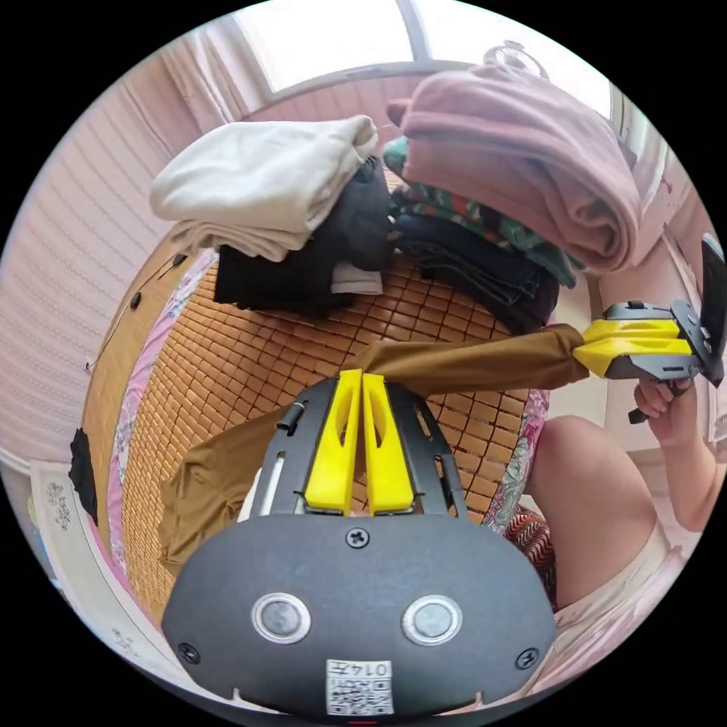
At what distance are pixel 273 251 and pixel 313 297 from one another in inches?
4.72

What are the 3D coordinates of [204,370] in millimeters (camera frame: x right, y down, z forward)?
(-397, 0, 431)

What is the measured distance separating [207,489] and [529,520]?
2.971ft

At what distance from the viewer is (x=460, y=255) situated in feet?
0.97

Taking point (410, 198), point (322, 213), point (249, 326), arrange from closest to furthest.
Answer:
point (322, 213) → point (410, 198) → point (249, 326)

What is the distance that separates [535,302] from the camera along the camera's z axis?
271mm

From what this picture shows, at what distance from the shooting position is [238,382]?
1.303ft

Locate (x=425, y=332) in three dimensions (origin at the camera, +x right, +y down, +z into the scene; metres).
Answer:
(0.100, -0.066, 0.353)

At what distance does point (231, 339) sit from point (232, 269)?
0.20 meters

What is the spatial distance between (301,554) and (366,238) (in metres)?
0.36

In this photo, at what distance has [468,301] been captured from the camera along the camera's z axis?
354mm

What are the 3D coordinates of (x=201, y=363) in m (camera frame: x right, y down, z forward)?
(-0.414, -0.017, 0.440)

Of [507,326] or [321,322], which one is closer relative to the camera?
[507,326]

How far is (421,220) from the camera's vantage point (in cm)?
30.4

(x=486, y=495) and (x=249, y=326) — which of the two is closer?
(x=486, y=495)

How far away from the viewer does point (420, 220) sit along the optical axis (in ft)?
1.00

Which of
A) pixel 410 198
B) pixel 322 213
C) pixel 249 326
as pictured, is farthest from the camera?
pixel 249 326

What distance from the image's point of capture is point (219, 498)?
324 millimetres

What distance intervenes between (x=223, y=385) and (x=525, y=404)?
1.920ft

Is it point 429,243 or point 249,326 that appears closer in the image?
point 429,243

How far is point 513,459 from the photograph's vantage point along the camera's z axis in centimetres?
26.9

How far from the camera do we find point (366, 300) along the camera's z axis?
0.40m

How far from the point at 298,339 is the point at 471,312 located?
1.075ft
